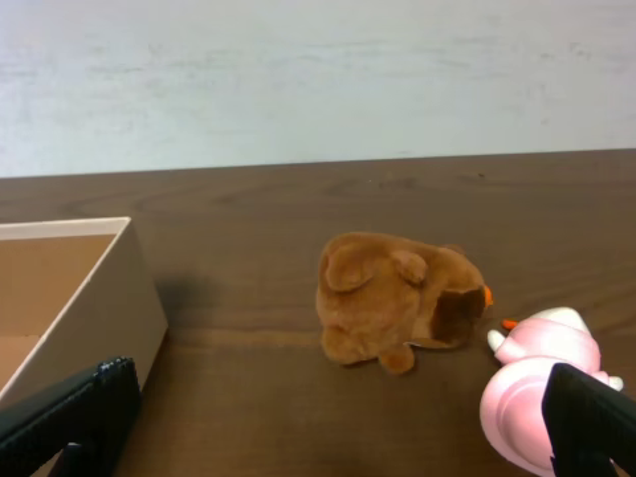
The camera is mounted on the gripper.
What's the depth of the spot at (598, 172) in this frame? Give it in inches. approximately 20.6 in
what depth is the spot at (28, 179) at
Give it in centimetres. approximately 61.7 cm
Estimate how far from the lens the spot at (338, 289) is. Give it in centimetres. approximately 27.1 cm
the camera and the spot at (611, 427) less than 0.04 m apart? no
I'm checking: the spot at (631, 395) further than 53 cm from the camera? no
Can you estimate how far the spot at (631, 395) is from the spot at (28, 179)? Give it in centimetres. approximately 72.5 cm
